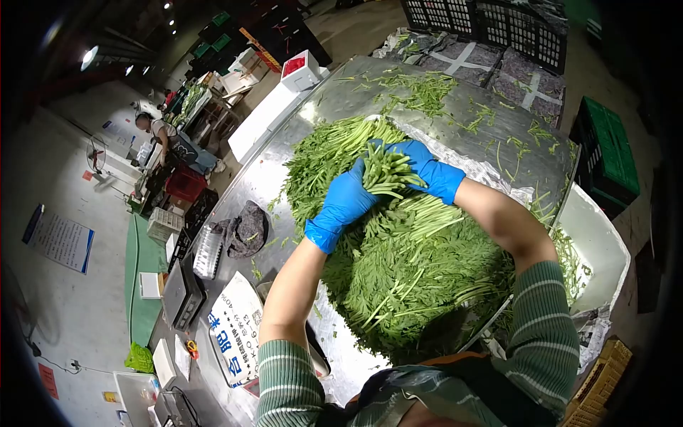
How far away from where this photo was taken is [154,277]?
2.14 m

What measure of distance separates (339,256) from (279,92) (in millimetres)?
1958

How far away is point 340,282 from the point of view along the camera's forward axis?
0.42 meters

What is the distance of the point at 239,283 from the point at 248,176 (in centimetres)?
55.7

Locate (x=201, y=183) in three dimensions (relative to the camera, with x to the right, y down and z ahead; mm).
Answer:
(-1912, -490, 2686)

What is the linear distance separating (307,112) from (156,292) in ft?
8.52

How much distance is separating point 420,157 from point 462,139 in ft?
1.19

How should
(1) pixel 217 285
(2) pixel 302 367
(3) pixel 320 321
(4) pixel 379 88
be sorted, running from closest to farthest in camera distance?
(2) pixel 302 367 < (3) pixel 320 321 < (4) pixel 379 88 < (1) pixel 217 285

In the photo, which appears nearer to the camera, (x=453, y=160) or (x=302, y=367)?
(x=302, y=367)

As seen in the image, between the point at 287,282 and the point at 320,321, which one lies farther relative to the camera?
the point at 320,321

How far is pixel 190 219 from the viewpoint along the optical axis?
8.426 feet

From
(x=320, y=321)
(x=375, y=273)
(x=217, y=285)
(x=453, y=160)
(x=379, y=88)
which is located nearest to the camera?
(x=375, y=273)

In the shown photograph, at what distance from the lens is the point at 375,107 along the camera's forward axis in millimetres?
720

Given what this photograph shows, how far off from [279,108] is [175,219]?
2686 millimetres

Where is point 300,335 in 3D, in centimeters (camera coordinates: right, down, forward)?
(-5.1, 17.5, 28.5)

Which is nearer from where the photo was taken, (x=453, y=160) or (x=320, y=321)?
(x=453, y=160)

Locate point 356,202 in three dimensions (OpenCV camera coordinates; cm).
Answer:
(3.2, -2.3, 32.6)

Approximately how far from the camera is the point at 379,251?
39.6cm

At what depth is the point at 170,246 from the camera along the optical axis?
270.6 cm

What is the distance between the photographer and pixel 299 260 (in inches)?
12.27

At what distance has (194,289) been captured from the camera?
815 millimetres

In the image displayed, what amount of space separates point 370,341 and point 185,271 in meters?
0.93

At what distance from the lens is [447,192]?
0.27 meters
